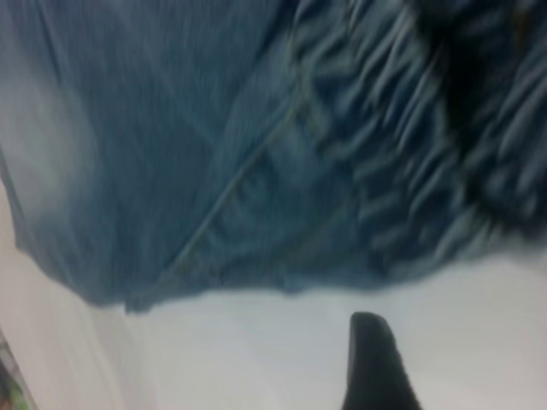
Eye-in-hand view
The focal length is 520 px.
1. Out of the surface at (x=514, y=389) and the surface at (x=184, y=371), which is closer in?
Should be the surface at (x=514, y=389).
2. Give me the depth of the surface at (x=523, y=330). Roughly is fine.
It's about 213 millimetres away.
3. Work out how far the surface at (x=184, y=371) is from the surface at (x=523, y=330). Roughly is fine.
297 millimetres or so.
